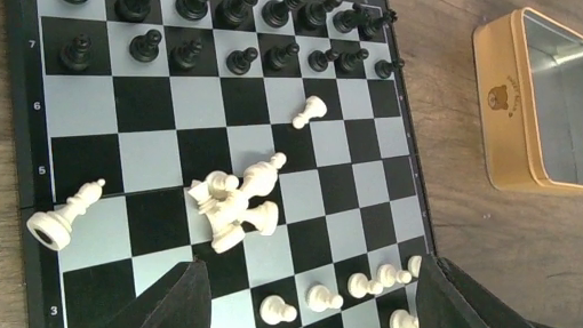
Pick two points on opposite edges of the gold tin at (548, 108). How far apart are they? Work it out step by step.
Actual size ≈ 19.1 cm
Endpoints: (537, 12), (558, 192)
Size in pixels = √((558 - 537)² + (192 - 12)²) = 181 px
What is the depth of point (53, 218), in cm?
19.8
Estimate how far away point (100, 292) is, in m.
0.217
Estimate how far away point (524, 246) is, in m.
0.465
